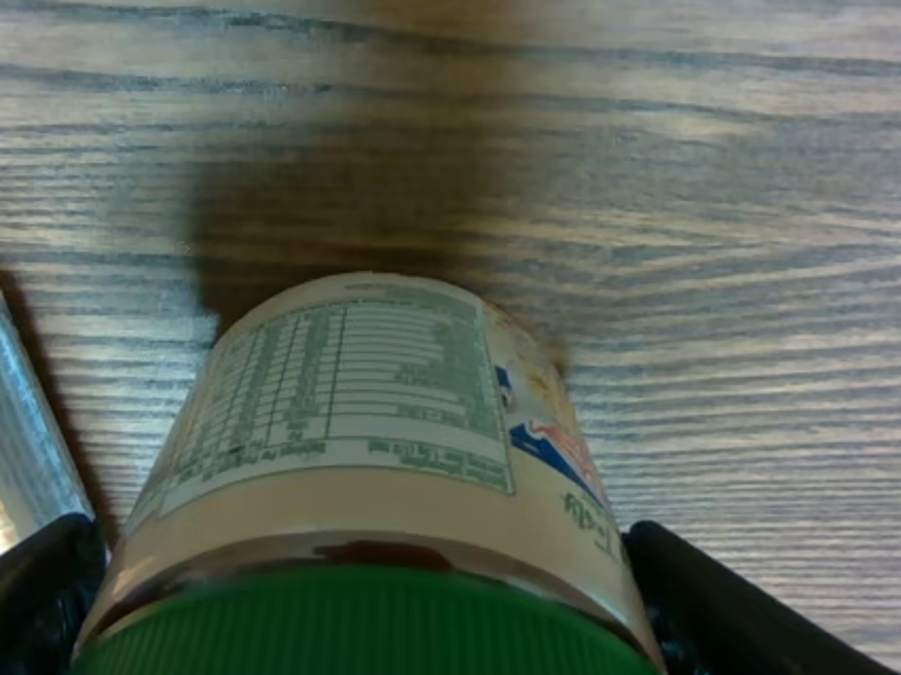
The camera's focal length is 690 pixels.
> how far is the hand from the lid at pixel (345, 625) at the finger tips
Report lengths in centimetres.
3.9 cm
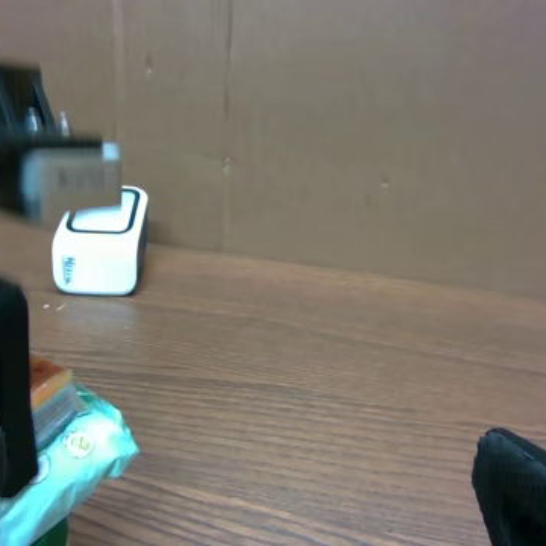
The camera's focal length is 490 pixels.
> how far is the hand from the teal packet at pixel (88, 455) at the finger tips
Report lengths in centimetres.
12.3 cm
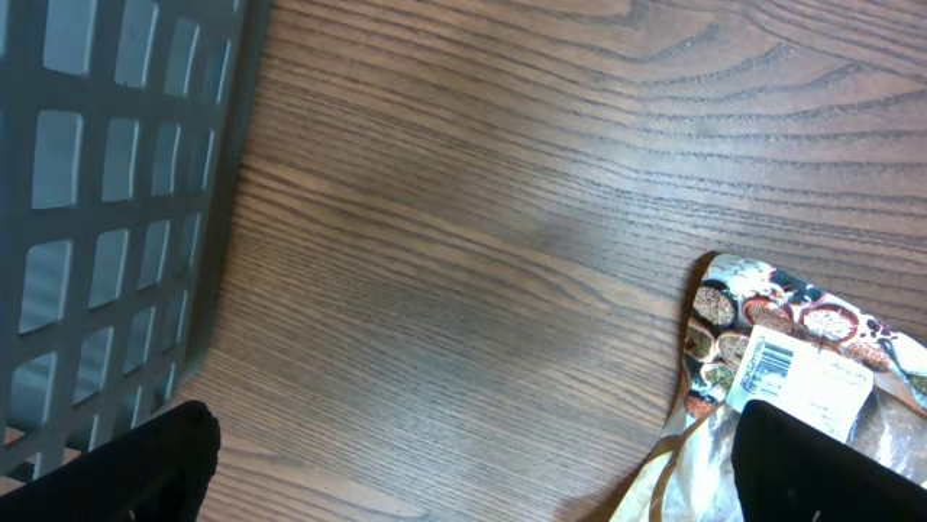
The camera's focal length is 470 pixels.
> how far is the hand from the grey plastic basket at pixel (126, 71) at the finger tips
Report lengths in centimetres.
14.9 cm
